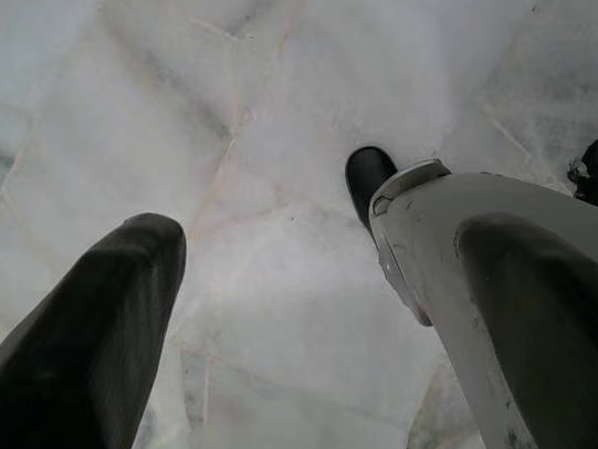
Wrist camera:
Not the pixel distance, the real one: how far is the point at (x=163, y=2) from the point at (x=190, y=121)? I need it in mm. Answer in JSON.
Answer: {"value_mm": 162}
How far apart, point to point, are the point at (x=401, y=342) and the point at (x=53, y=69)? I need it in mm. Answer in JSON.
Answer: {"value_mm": 635}
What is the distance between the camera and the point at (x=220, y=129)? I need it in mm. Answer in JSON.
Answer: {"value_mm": 619}
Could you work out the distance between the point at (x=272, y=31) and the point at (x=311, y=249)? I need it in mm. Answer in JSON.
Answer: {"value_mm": 302}
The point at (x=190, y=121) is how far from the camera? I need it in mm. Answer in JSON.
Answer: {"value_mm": 620}
